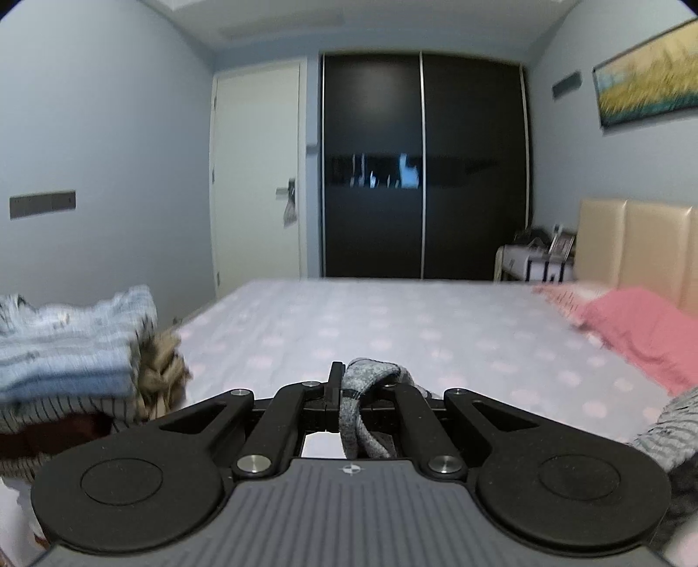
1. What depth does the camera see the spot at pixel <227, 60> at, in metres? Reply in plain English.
In this image, the depth of the spot at pixel <227, 60> is roughly 2.167 m.
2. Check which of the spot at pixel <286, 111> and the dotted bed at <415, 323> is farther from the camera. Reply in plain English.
Of the spot at pixel <286, 111> and the dotted bed at <415, 323>, the more remote from the camera is the spot at pixel <286, 111>.
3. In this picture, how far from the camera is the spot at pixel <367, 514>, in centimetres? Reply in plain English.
The spot at pixel <367, 514> lies at roughly 4.8 cm from the camera.
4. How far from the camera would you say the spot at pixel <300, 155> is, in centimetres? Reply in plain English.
The estimated depth of the spot at pixel <300, 155> from the camera is 235.6 cm.
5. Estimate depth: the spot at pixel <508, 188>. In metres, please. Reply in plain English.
The spot at pixel <508, 188> sits 2.245 m from the camera.
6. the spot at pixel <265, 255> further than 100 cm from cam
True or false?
True
